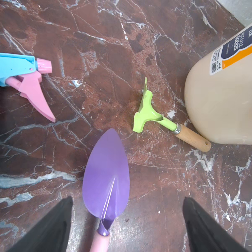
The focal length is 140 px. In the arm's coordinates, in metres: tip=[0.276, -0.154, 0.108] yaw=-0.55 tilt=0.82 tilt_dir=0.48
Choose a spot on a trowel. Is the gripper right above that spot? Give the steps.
Trowel: pixel (105, 174)
Spot straight below the gripper: (95, 186)
Offset right in the picture ≈ 0.013 m
Offset up in the picture ≈ 0.010 m
Picture right, in the arm's axes = (cos(yaw), sin(yaw)) = (cos(-0.55), sin(-0.55)) = (0.853, -0.523)
Picture up, in the arm's axes = (-sin(yaw), cos(yaw)) = (0.523, 0.853)
Move = offset right · picture right + offset up · picture up = 0.013 · (0.853, -0.523) + 0.010 · (0.523, 0.853) = (0.016, 0.002) m
Target = tip + move = (0.276, -0.154) + (0.016, 0.002) = (0.292, -0.152) m
Distance to move = √(0.016² + 0.002²) = 0.016 m
Lined up (within 0.02 m)? 0.016 < 0.02, so yes
